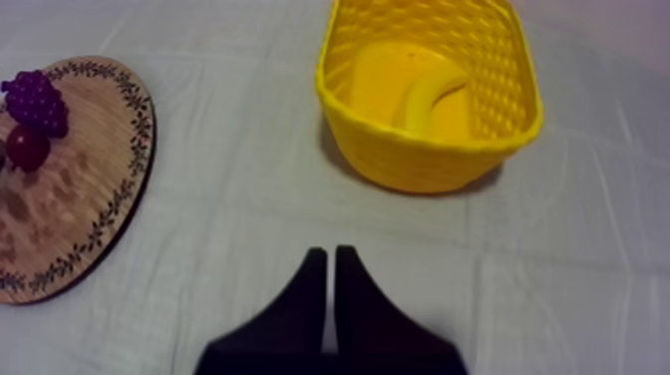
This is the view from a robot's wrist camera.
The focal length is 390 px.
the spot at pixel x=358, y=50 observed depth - 393 mm.
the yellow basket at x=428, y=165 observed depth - 273 mm.
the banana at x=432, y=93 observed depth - 388 mm.
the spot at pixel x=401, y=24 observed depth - 393 mm.
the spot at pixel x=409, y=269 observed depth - 312 mm.
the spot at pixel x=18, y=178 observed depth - 313 mm.
